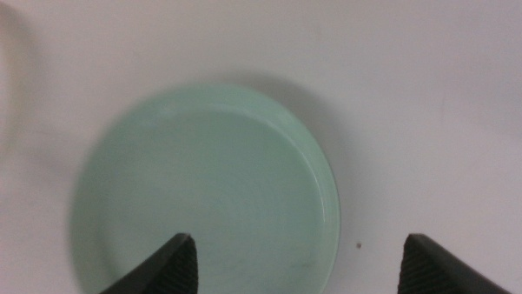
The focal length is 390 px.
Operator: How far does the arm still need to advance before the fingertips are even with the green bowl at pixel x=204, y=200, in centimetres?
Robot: 16.1 cm
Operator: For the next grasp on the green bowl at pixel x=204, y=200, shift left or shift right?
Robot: left
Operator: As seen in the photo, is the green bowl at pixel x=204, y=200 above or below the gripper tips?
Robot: above
